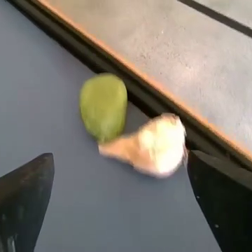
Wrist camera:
left-right and up-down from the tool axis to the green fruit @ (x=104, y=106) (inches; positive means right and down) ... (-0.1, -0.1)
the garlic bulb @ (x=153, y=145) distance (gripper tips) (inches) ... 2.9
